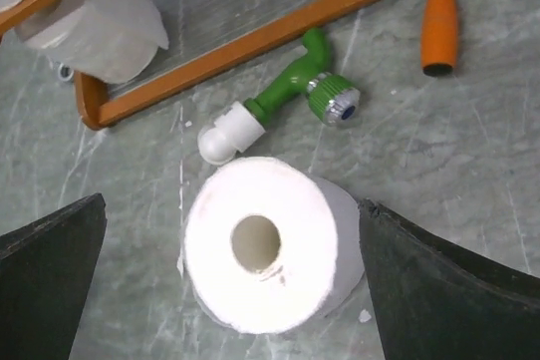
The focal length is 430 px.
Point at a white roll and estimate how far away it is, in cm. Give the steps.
Pixel: (273, 260)
Edge pixels: (264, 158), (280, 332)
Size in pixels = √((280 - 264)² + (332 - 158)²) = 175 px
True size ≈ 10.9 cm
Depth = focal length · true size / size in pixels = 430 · 10.9 / 175 = 26.8 cm
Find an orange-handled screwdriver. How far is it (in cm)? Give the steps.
Pixel: (440, 28)
Edge pixels: (422, 22), (457, 22)
Size in pixels = 457 - 422 = 35 px
True size ≈ 2.5 cm
Depth = focal length · true size / size in pixels = 430 · 2.5 / 35 = 30.7 cm
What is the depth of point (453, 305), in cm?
7.9
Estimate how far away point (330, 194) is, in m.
0.282
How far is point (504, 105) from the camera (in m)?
0.320
